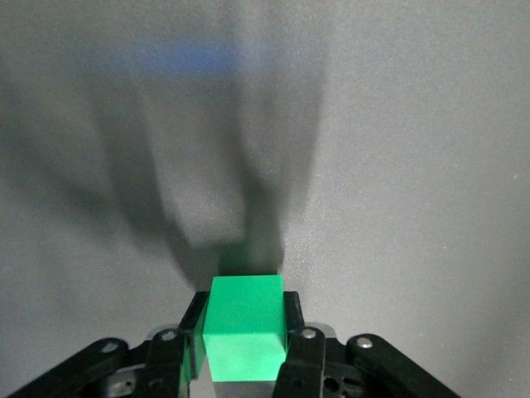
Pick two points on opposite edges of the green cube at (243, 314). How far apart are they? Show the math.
Real span ≈ 4.7 cm
Edge pixels: (243, 276), (245, 381)
Apparent span = √((245 − 243)² + (381 − 276)²) = 105 px
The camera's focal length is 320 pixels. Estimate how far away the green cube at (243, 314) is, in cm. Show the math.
Distance = focal length × real span ÷ apparent span = 320 × 4.7 ÷ 105 = 14.3 cm
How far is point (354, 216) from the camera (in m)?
0.155
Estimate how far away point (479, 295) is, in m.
0.195
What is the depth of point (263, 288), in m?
0.151
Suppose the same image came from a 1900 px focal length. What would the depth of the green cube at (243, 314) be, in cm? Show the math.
Distance = focal length × real span ÷ apparent span = 1900 × 4.7 ÷ 105 = 85.0 cm
